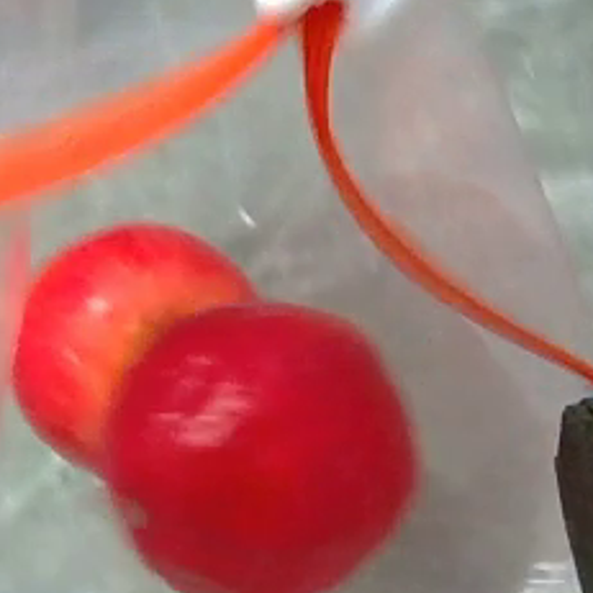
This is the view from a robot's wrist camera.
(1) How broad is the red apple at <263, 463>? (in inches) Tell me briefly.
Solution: My estimate is 2.8 inches.
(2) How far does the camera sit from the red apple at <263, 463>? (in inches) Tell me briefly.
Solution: Maybe 8.7 inches.
